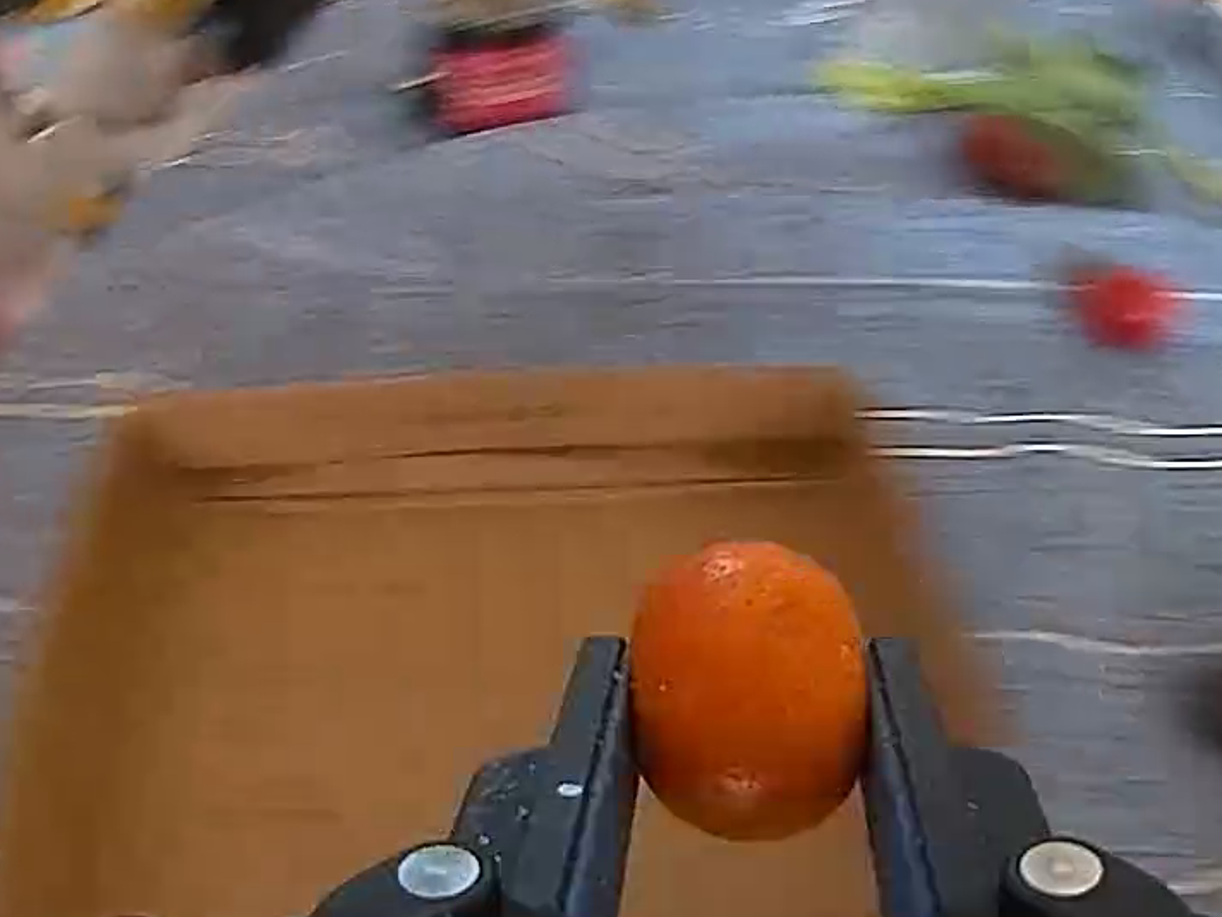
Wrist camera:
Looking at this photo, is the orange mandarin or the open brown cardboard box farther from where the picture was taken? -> The open brown cardboard box
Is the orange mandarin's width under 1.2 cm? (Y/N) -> N
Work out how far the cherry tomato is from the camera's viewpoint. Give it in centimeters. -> About 35.5 cm
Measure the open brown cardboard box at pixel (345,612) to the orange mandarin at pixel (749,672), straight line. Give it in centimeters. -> About 17.9 cm
